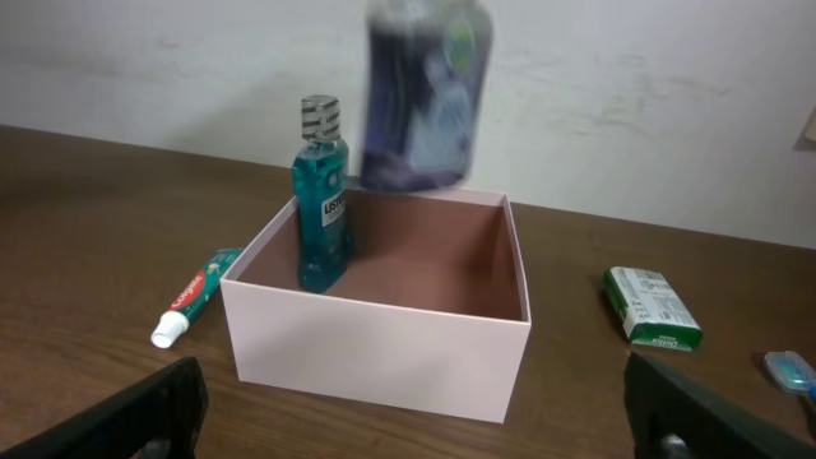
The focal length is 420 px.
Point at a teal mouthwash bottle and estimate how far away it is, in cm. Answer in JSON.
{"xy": [321, 161], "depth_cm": 33.3}
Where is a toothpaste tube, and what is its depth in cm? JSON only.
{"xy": [185, 310], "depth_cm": 33.8}
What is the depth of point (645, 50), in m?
0.49
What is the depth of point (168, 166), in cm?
65.1
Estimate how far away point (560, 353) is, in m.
0.35
